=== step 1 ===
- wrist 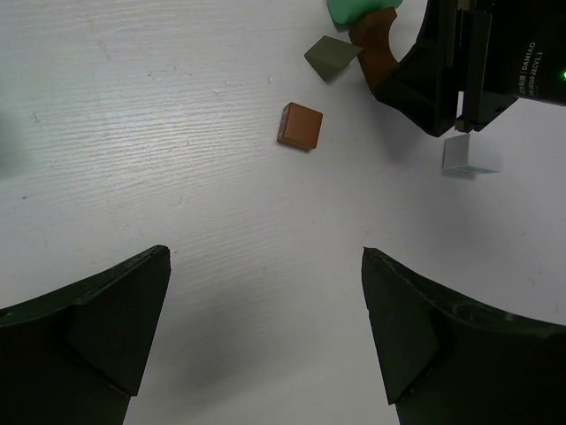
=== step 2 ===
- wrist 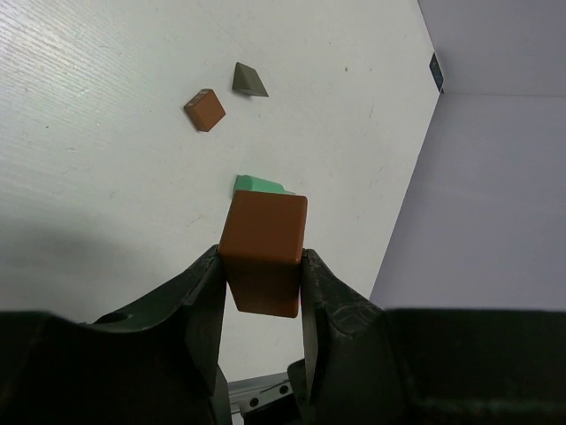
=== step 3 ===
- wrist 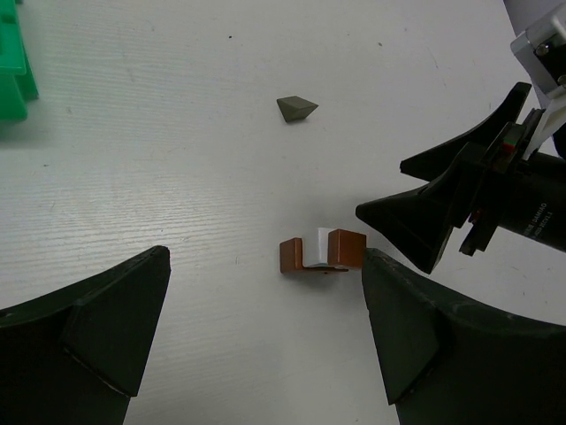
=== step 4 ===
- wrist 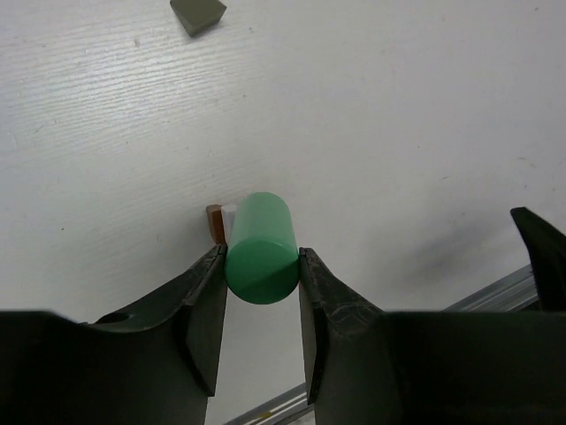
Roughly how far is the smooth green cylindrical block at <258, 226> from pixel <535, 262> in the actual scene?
19.6 centimetres.
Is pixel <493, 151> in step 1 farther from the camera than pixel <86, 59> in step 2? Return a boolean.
True
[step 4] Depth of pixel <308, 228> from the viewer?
33.7 centimetres.
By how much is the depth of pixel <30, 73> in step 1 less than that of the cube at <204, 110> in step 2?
10.8 centimetres.
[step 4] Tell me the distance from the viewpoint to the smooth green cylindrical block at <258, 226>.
13.8 centimetres.
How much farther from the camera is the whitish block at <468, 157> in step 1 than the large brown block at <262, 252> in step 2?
18.9 centimetres.
